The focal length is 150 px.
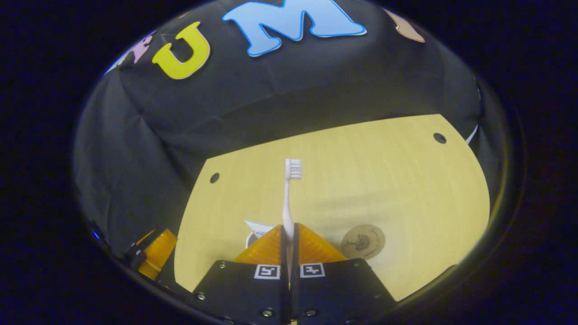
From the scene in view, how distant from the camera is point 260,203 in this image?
1.376ft

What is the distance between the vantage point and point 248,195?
0.45m

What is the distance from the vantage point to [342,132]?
0.48 m

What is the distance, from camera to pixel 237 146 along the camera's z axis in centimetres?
68.2

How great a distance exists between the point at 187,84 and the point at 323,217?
693mm

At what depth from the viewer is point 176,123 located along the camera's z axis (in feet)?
1.79

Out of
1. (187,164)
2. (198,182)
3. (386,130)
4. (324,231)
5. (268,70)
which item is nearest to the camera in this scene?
(324,231)

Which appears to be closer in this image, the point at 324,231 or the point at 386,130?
the point at 324,231

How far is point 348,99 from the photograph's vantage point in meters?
0.40

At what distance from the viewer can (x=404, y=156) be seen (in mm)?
323

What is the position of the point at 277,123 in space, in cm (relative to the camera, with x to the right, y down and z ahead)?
(-3.1, -23.3, 54.4)

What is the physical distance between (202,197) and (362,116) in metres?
0.71

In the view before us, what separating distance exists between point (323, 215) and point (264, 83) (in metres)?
0.48

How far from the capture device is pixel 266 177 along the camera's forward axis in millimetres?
478

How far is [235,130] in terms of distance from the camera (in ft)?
1.93

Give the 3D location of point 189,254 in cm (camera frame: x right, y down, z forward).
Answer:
(-34.5, 31.7, 37.5)

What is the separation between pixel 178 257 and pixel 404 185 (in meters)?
0.81

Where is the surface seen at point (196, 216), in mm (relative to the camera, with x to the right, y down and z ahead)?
(-338, 173, 474)

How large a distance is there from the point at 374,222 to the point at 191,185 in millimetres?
1034

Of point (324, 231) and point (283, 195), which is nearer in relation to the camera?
point (324, 231)

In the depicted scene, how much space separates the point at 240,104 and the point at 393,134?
21.66 inches

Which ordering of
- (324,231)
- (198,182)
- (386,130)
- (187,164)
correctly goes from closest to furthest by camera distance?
(324,231), (386,130), (198,182), (187,164)

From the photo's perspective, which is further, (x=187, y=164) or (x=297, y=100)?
(x=187, y=164)
